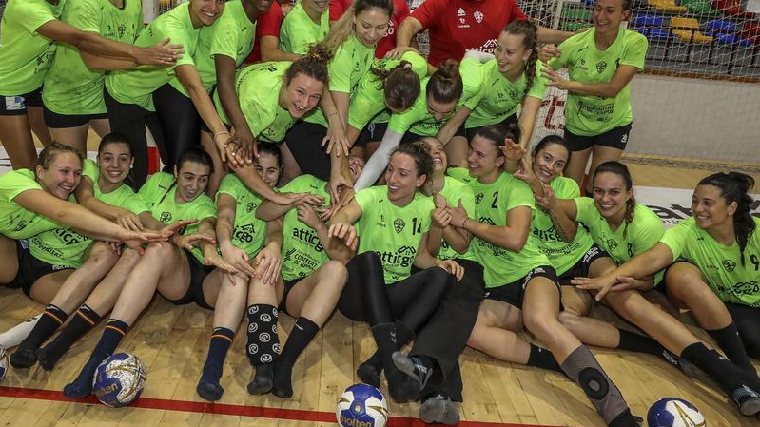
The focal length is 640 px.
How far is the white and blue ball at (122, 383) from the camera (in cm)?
279.5
